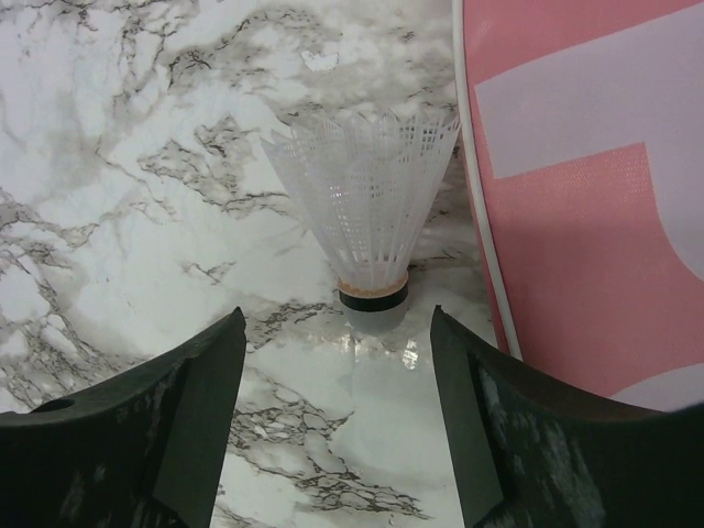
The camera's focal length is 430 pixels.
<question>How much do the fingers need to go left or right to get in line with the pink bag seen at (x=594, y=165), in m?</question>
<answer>right: 0.070 meters</answer>
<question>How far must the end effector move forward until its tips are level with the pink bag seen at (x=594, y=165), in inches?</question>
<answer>0.5 inches</answer>
